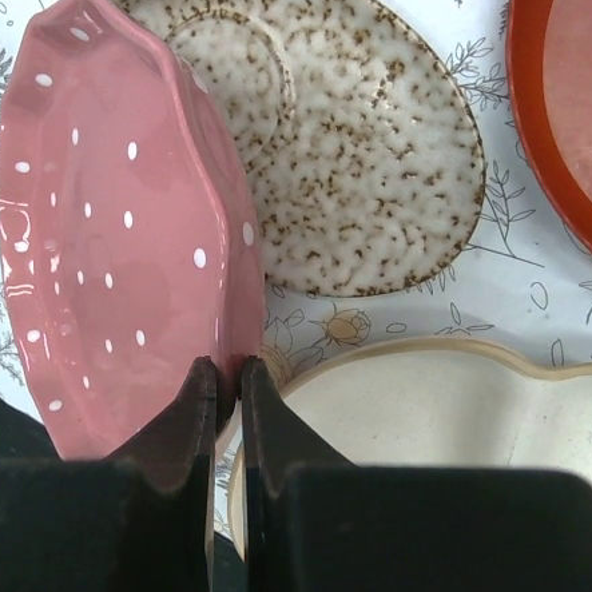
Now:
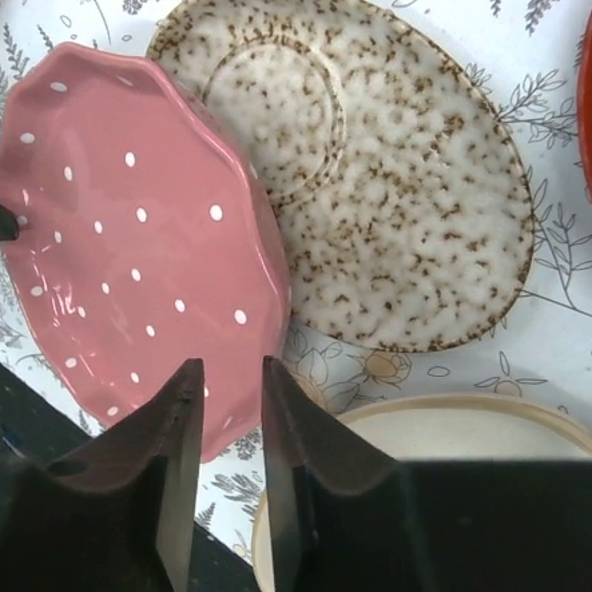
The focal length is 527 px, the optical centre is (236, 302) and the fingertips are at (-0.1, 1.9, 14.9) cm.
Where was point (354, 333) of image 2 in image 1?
[331, 285]
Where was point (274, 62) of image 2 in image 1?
[215, 36]
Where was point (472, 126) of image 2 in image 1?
[413, 67]
